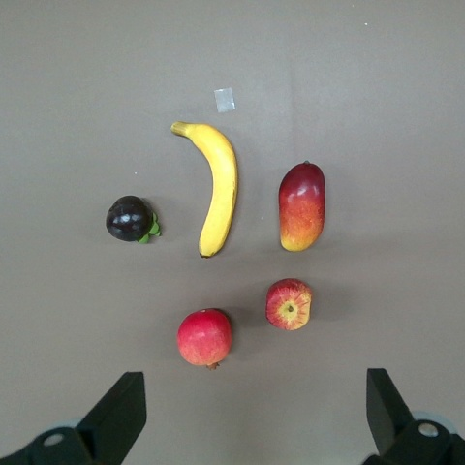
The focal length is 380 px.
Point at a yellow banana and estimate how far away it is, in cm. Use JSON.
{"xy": [213, 144], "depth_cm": 49.6}
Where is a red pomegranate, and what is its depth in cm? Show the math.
Pixel: (204, 333)
Opposite edges: (197, 364), (212, 308)
Apparent size = √((212 - 197)² + (364 - 308)²) = 58 px
Real size ≈ 7.9 cm
Depth = focal length · real size / apparent size = 380 · 7.9 / 58 = 51.8 cm
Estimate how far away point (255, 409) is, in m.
0.606
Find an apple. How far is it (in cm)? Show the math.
Pixel: (289, 295)
Opposite edges: (286, 329), (290, 278)
Apparent size = √((290 - 286)² + (329 - 278)²) = 51 px
Real size ≈ 7.1 cm
Depth = focal length · real size / apparent size = 380 · 7.1 / 51 = 52.9 cm
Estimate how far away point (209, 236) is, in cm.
51.8
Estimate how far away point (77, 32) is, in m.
0.493
